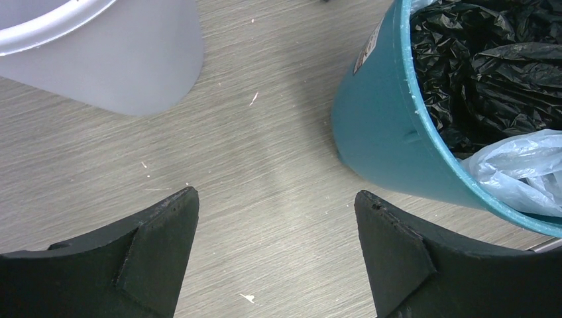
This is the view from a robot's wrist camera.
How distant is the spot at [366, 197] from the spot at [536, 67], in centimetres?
It's about 17.1 cm.
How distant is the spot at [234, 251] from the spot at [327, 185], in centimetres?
It's about 16.8 cm.
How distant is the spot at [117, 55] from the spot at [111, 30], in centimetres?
It's about 3.5 cm.
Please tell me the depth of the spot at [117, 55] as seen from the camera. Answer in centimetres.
Looks like 21.8 cm.
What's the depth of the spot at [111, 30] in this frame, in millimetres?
That's 187 mm.
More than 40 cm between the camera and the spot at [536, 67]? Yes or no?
No
